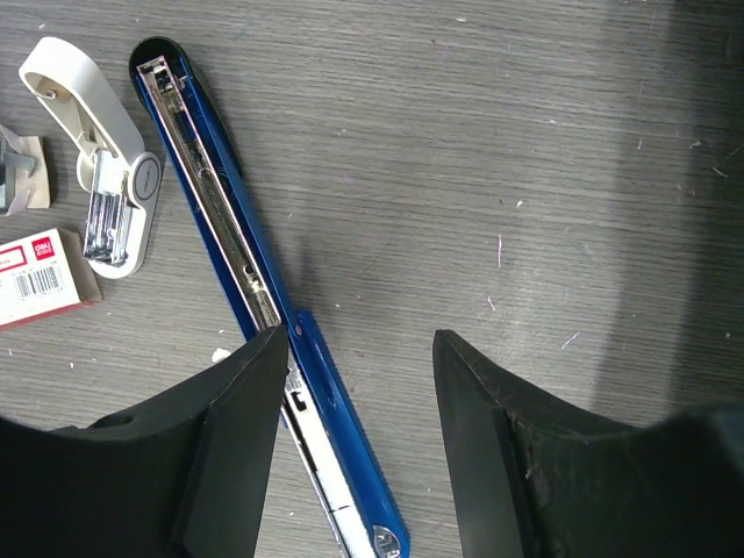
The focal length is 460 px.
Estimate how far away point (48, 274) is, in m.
0.221
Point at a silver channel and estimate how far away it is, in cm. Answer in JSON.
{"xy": [300, 413], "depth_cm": 21.3}
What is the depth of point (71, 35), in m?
0.222
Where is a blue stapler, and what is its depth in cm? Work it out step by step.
Pixel: (357, 502)
Edge pixels: (236, 316), (287, 293)
Size in pixels = sqrt((287 - 236)**2 + (316 - 293)**2) = 56 px
Real size ~ 2.6 cm
Depth = focal length * real size / size in pixels = 460 * 2.6 / 56 = 21.4 cm
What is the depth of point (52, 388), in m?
0.247
